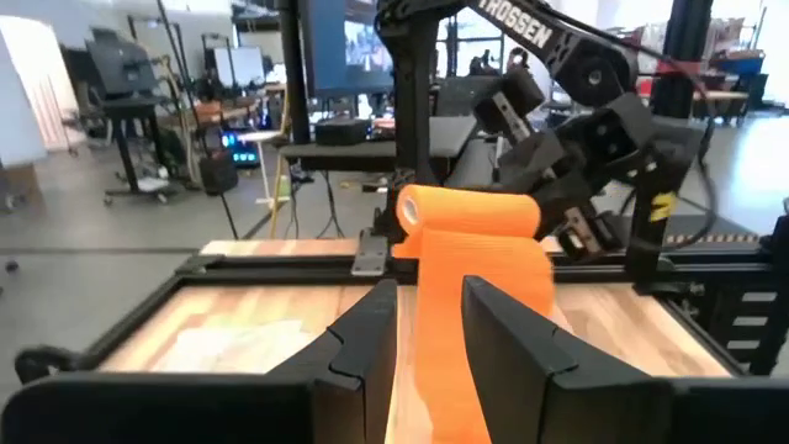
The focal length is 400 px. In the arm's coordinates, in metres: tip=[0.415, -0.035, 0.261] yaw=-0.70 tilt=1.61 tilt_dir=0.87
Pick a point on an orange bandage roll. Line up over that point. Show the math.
Orange bandage roll: pixel (470, 228)
Spot straight below the gripper: below the picture
Offset right in the picture: about 0.038 m
Offset up in the picture: about 0.171 m
Picture right, in the arm's axes = (cos(yaw), sin(yaw)) = (cos(-0.70), sin(-0.70)) = (0.765, -0.644)
Picture up, in the arm's axes = (-sin(yaw), cos(yaw)) = (0.644, 0.765)
Move = offset right * picture right + offset up * picture up = 0.038 * (0.765, -0.644) + 0.171 * (0.644, 0.765) = (0.139, 0.106) m
Target = tip + move = (0.415, -0.035) + (0.139, 0.106) = (0.554, 0.071) m
Distance to move = sqrt(0.139^2 + 0.106^2) = 0.175 m
Already lined up (within 0.02 m)? 0.175 >= 0.02, so no
